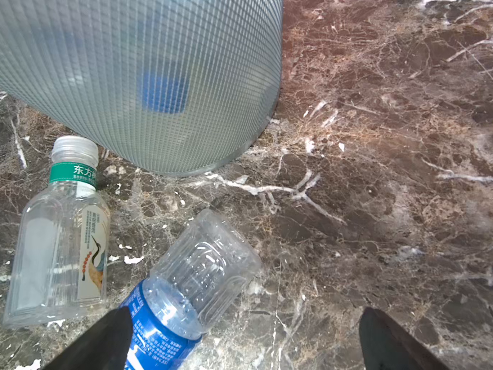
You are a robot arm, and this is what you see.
In a vertically flipped version of this photo, is the green-collared bottle located at (58, 289) on the left or right?
Left.
Suppose this photo were printed on window glass so it reads correctly from indoors. Seen from indoors, is the green-collared bottle located at (58, 289) to the right or left of the blue-labelled bottle located at (197, 279)?
Left.
